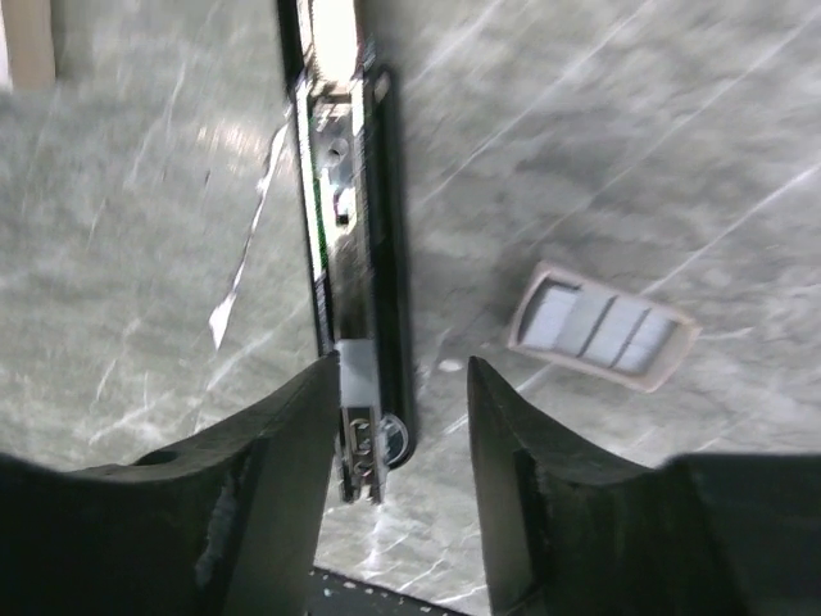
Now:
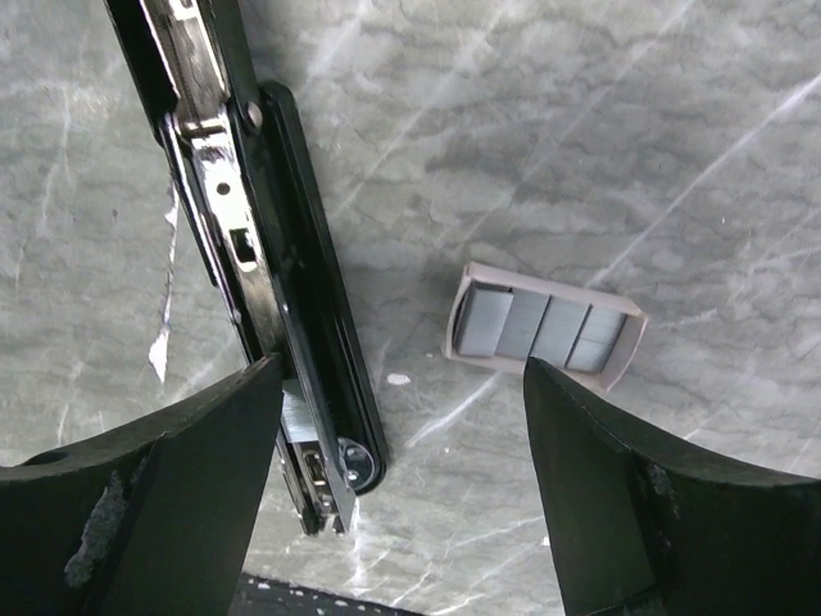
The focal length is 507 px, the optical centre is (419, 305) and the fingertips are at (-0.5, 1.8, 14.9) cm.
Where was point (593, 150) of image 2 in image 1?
[669, 170]
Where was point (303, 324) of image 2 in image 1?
[375, 300]
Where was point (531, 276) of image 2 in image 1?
[594, 279]
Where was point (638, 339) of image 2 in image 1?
[687, 347]
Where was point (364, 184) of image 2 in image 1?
[455, 176]
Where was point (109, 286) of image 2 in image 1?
[185, 246]
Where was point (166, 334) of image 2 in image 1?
[231, 299]
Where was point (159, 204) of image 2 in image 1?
[255, 171]
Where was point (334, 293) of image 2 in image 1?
[405, 276]
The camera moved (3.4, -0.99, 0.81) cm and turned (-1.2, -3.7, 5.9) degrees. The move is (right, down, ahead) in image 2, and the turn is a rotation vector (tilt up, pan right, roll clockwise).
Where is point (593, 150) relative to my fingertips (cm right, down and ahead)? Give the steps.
Same point in image 1: (669, 170)
Lens distortion: small
Without the rotation = (669, 170) rotated by (1.2, 3.7, -5.9) degrees = (696, 126)
Parallax in x = 696 - 593 = 103 px
Pixels from centre = 696 - 419 = 277 px
Depth = (focal length * move right - pixels from centre * move ahead) / parallax = (507 * 3.4 - 277 * 0.81) / 103 = (1723.8 - 224.37) / 103 = 1499.43 / 103 = 14.6 cm
Right of the camera = (x - centre x) * depth / focal length = (593 - 419) * 14.6 / 507 = 5.0 cm
Down from the camera = (y - centre y) * depth / focal length = (150 - 305) * 14.6 / 507 = -4.5 cm
Offset = (right, down, depth) - fingertips = (5.0, -4.5, 14.6) - (-0.5, 1.8, 14.9) = (5.5, -6.3, -0.3) cm
Between the fingers? no
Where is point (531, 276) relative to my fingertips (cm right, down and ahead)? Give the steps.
Same point in image 1: (594, 279)
Lens distortion: small
Without the rotation = (594, 279) rotated by (1.2, 3.7, -5.9) degrees = (628, 248)
Parallax in x = 628 - 531 = 97 px
Pixels from centre = 628 - 419 = 209 px
Depth = (focal length * move right - pixels from centre * move ahead) / parallax = (507 * 3.4 - 209 * 0.81) / 97 = (1723.8 - 169.29) / 97 = 1554.51 / 97 = 16.0 cm
Right of the camera = (x - centre x) * depth / focal length = (531 - 419) * 16.0 / 507 = 3.5 cm
Down from the camera = (y - centre y) * depth / focal length = (276 - 305) * 16.0 / 507 = -0.9 cm
Offset = (right, down, depth) - fingertips = (3.5, -0.9, 16.0) - (-0.5, 1.8, 14.9) = (4.0, -2.7, 1.1) cm
Between the fingers? no
